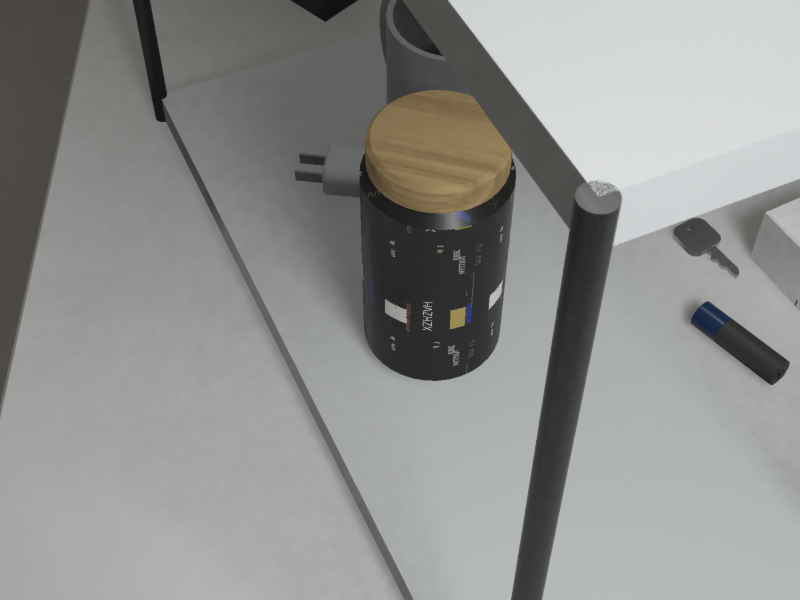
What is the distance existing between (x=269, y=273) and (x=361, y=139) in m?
0.105

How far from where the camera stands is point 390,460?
571mm

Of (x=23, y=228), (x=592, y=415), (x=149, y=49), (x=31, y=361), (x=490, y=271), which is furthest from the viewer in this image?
(x=23, y=228)

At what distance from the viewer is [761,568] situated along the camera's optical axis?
53.8 centimetres

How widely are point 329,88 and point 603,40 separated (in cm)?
46.4

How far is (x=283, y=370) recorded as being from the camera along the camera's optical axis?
62.2 cm

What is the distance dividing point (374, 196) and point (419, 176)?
26 millimetres

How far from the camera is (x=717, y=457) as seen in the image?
573 millimetres

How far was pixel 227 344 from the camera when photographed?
2.074 ft

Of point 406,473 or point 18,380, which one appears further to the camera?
point 18,380

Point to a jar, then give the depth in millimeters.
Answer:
[434,234], 513 millimeters

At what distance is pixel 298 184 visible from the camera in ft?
2.224

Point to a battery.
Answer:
[740, 343]

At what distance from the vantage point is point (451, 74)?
58.4 centimetres

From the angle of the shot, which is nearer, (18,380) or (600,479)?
(600,479)

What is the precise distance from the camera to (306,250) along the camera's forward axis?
0.649 meters

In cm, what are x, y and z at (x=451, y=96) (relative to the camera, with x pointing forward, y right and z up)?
(53.0, 2.1, 8.4)

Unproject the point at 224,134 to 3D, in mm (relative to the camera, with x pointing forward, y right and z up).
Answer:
(701, -96, 91)

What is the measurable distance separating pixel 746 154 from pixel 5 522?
41.8cm
